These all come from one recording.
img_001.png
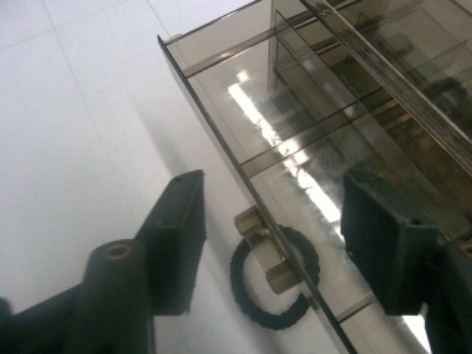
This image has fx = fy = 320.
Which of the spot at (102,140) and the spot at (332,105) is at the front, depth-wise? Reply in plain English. From the camera's viewpoint, the closer of the spot at (102,140) and the spot at (332,105) is the spot at (332,105).
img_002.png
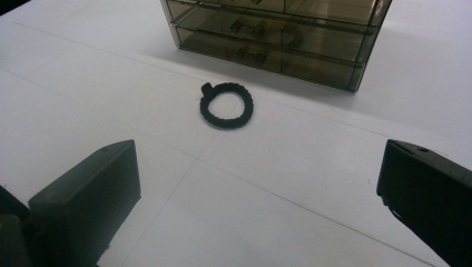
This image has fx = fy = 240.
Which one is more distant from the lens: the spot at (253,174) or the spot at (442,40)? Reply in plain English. Of the spot at (253,174) and the spot at (442,40), the one farther from the camera is the spot at (442,40).
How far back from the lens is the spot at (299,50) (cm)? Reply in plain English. The camera sees the spot at (299,50) at a depth of 24cm.
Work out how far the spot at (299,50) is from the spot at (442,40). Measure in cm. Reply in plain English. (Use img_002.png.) From the spot at (299,50) to the spot at (442,40) it is 18cm.
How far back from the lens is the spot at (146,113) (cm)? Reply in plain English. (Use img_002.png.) Relative to the camera, the spot at (146,113) sits at a depth of 27cm.
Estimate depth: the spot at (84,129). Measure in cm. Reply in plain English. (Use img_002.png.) The camera depth at the spot at (84,129) is 26cm.
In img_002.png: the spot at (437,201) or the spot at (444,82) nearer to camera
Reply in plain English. The spot at (437,201) and the spot at (444,82) differ in depth, and the closer of them is the spot at (437,201).
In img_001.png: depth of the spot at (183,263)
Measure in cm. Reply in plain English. Looking through the camera, the spot at (183,263) is about 7cm away.
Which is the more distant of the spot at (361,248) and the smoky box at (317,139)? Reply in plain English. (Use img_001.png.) For the spot at (361,248) versus the smoky box at (317,139), the deeper object is the smoky box at (317,139).
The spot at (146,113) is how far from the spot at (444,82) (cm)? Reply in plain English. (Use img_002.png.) Straight-line distance, the spot at (444,82) to the spot at (146,113): 31cm.
